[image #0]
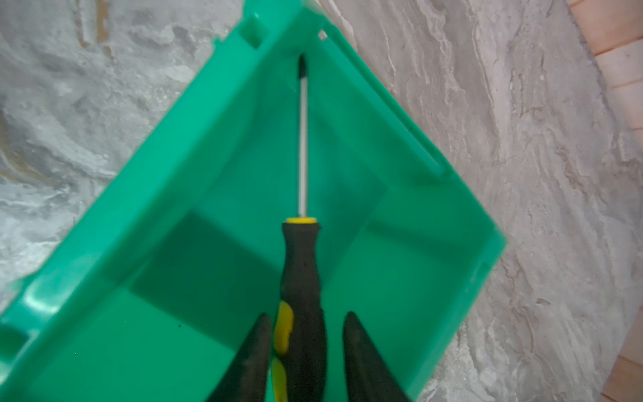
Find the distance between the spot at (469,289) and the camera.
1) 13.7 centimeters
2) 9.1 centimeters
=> 2)
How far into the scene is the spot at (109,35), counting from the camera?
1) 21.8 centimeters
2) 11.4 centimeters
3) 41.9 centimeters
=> 2)
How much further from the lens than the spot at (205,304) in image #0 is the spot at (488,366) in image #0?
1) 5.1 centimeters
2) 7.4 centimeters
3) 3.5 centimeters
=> 2)
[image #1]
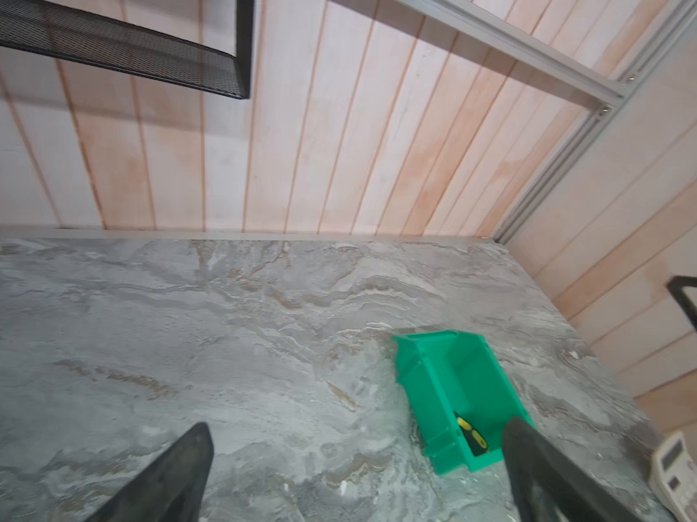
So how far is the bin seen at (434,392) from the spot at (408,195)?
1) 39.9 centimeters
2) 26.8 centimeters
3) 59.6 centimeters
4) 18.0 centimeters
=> 1)
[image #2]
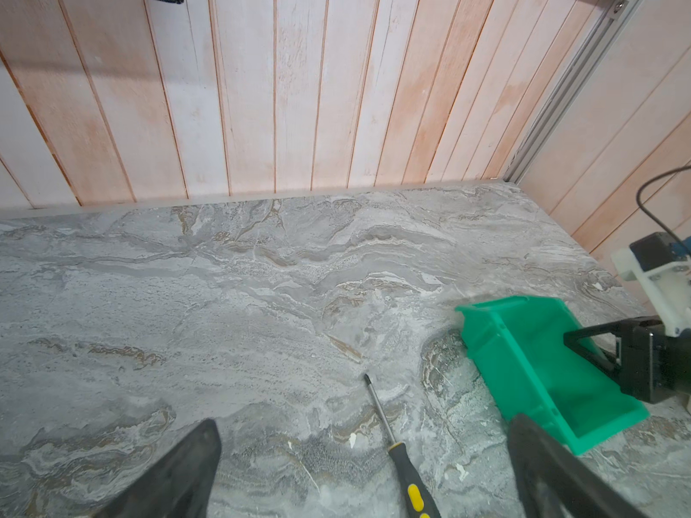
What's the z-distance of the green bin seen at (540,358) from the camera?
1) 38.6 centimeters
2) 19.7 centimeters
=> 1)
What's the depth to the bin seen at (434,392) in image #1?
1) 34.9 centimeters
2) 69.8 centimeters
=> 1)
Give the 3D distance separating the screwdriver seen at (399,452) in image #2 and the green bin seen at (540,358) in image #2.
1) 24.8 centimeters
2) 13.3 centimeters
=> 1)
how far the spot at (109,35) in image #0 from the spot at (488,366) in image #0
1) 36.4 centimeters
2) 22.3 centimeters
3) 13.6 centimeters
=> 1)
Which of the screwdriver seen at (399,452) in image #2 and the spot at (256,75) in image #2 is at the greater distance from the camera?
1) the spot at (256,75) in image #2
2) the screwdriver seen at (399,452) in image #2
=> 1)
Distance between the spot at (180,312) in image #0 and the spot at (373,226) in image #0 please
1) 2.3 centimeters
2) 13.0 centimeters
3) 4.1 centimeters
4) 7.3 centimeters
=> 2)
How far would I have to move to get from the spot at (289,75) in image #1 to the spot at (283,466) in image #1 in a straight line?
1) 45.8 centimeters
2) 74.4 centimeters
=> 1)
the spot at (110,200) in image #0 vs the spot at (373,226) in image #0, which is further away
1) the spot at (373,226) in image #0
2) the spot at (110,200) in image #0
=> 1)
